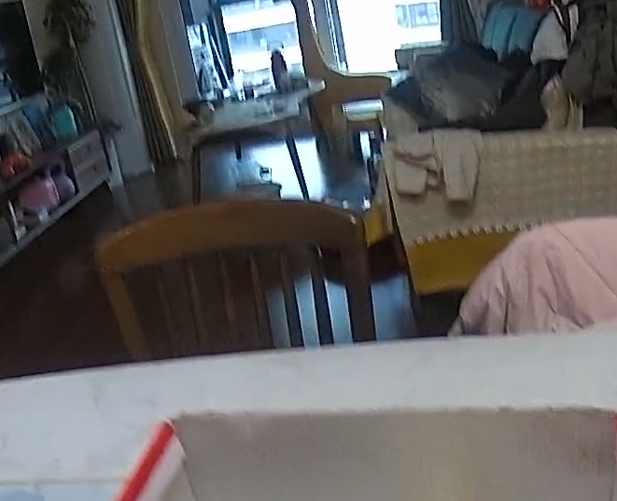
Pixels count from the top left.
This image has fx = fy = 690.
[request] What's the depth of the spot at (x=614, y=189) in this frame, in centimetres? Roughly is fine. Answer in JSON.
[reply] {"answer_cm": 189}
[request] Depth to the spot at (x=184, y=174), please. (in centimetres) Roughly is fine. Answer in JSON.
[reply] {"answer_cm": 469}
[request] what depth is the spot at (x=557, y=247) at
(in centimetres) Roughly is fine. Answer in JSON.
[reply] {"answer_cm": 81}
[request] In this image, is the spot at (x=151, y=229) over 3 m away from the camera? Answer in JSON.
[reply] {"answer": false}
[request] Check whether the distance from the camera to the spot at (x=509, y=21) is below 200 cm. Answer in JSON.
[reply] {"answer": false}
